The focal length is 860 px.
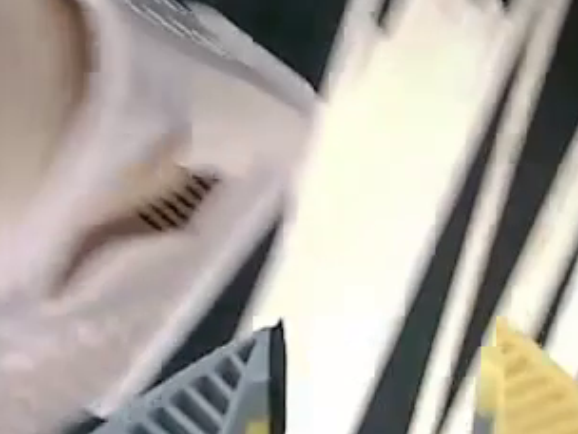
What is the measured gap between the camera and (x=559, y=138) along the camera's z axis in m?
0.27

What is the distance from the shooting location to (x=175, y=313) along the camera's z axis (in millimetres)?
299

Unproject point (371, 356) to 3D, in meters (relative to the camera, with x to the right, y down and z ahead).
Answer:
(0.028, 0.047, 0.290)

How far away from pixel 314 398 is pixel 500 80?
4.84 inches

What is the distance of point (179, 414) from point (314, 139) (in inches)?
7.44

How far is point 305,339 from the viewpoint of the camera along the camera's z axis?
0.29m

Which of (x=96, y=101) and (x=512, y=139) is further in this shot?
(x=512, y=139)

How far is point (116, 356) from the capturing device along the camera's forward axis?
280 millimetres

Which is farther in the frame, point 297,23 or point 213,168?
point 297,23

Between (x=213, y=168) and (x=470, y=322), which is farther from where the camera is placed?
(x=470, y=322)

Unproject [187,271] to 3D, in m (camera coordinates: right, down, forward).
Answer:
(-0.032, 0.017, 0.277)

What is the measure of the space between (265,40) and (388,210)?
7.3 centimetres

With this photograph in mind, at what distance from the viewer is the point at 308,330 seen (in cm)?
29.4

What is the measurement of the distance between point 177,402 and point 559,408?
50 millimetres

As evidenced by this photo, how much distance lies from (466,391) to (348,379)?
3.9 centimetres

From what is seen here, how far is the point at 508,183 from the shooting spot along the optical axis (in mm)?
277

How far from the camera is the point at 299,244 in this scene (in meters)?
0.29

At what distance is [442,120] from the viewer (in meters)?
0.28

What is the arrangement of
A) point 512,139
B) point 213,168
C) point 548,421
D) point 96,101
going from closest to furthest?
point 548,421 → point 96,101 → point 213,168 → point 512,139

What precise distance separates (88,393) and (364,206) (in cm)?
10.9

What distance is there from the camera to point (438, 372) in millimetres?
285

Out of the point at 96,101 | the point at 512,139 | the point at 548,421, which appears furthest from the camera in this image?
the point at 512,139

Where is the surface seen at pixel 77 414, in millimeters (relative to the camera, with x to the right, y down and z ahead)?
(-72, 67, 297)
